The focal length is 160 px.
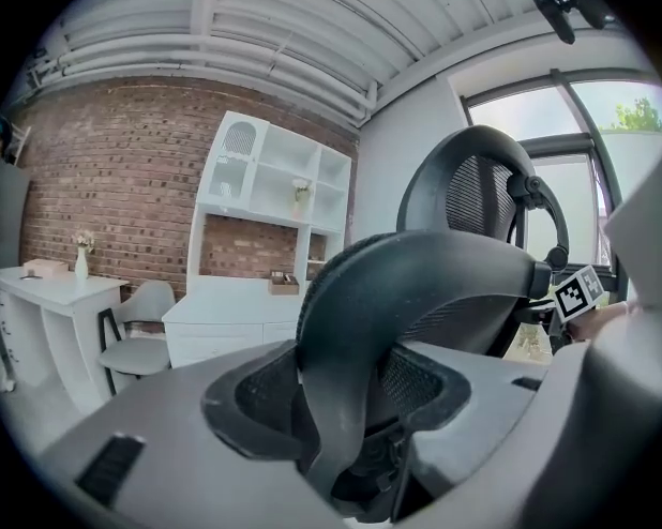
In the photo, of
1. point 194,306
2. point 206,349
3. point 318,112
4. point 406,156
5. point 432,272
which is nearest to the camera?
point 432,272

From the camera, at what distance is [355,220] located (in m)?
1.658

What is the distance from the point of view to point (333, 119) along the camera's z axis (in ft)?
4.682

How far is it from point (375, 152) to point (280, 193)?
110.4 centimetres

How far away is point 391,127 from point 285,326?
1.892m

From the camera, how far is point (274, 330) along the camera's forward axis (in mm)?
656

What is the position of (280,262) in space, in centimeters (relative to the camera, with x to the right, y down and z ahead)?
(-42.3, -1.3, 131.6)

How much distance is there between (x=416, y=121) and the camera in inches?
39.76

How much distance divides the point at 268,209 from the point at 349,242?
890 mm

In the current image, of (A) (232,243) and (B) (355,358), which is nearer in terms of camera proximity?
(B) (355,358)

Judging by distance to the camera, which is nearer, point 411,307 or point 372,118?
point 411,307

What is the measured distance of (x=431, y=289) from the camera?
0.069 m

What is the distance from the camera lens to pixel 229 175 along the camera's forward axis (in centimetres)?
80.1

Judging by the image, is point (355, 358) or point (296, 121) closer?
point (355, 358)

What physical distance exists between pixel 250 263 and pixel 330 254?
66.2 cm

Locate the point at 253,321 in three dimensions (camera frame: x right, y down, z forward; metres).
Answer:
(-0.324, 0.240, 0.624)

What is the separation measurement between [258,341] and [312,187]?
0.997m

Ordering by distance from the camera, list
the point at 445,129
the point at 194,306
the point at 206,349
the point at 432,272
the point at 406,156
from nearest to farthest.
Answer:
1. the point at 432,272
2. the point at 206,349
3. the point at 194,306
4. the point at 445,129
5. the point at 406,156

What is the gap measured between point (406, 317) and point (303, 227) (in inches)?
46.93

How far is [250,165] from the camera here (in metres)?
0.842

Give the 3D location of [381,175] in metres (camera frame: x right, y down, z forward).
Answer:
(0.473, -0.839, 1.359)

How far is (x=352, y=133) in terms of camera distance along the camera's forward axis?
162.2 cm

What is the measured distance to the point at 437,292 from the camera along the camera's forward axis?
6.9 centimetres
